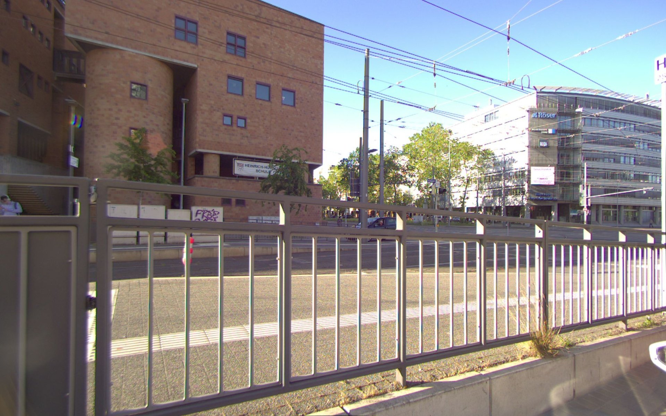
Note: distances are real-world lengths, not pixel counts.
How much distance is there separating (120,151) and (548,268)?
23.2 m

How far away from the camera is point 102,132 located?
81.4ft

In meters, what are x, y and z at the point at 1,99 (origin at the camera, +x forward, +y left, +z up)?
(25.07, 24.52, 7.84)

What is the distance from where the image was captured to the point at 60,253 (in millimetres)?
8891

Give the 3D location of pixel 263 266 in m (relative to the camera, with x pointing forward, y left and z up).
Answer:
(8.56, 1.82, -1.35)

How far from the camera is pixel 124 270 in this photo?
7926 millimetres

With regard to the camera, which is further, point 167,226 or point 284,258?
point 167,226

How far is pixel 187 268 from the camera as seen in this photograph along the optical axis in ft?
26.4

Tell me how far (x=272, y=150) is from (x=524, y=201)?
5816 centimetres

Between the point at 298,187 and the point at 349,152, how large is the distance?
4414 cm

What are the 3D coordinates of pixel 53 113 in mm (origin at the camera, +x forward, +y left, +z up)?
(33595, 27711, 9179)

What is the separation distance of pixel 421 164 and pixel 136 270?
64798mm

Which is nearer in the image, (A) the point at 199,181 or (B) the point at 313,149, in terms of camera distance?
(A) the point at 199,181

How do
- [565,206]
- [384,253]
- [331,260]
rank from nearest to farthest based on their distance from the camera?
[331,260] → [384,253] → [565,206]

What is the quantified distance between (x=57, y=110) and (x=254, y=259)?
36.3 m

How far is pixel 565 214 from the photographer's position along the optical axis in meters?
68.3

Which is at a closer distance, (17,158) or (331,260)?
(331,260)

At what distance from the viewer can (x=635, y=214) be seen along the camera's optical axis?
235 ft

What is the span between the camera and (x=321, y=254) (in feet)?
38.1

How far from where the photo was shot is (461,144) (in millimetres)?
61812

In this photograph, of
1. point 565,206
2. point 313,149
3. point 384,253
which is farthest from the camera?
point 565,206

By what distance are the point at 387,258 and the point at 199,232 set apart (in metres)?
7.45

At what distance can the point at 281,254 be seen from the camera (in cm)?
1132
